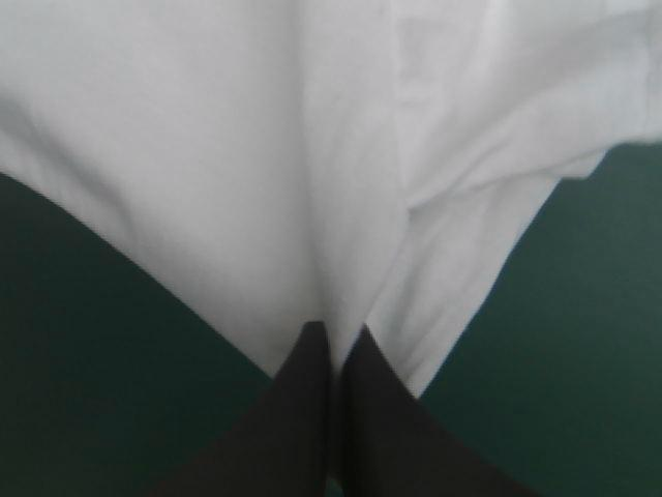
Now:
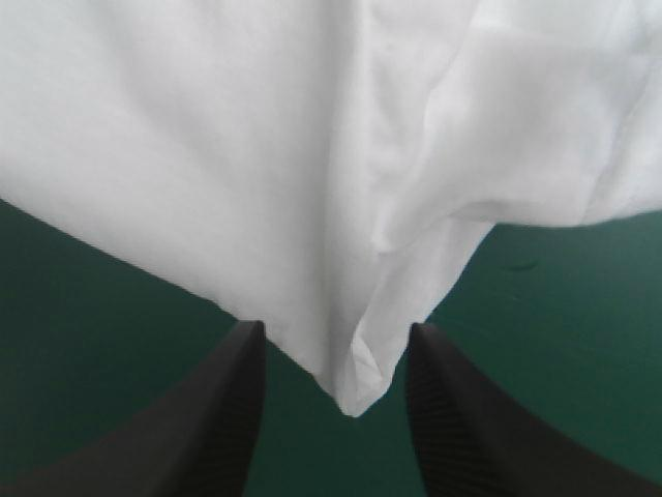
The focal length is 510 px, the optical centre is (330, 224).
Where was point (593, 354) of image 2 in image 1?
out of view
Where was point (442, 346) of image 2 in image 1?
on the gripper
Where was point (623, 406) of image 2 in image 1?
out of view
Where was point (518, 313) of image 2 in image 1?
out of view
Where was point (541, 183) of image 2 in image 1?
out of view
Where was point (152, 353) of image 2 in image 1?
out of view
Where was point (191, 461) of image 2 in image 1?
on the gripper
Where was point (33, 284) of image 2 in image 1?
out of view
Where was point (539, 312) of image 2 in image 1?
out of view
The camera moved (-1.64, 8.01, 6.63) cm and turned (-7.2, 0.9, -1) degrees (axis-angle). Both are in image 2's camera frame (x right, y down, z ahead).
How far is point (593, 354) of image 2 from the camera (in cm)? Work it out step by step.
In image 1: out of view, so can't triangulate
Estimated depth ≈ 16.1 cm
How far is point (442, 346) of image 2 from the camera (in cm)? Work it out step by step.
In image 1: it moves with the camera, so can't triangulate
Estimated depth ≈ 10.5 cm
